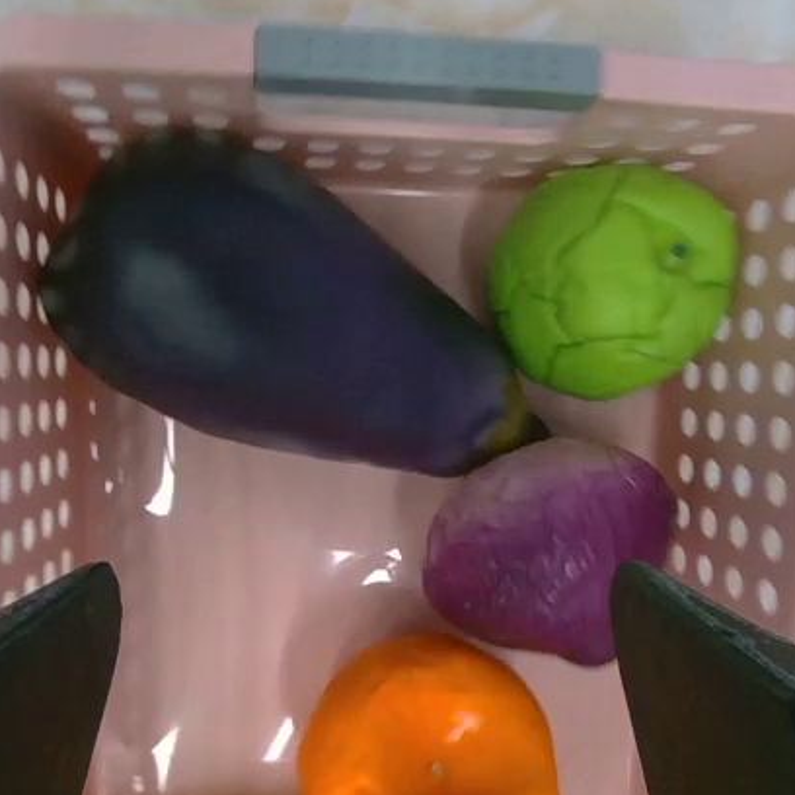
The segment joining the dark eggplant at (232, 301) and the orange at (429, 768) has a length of 135 mm.
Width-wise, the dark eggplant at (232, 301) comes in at 65 mm.
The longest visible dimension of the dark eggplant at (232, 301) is 127 mm.
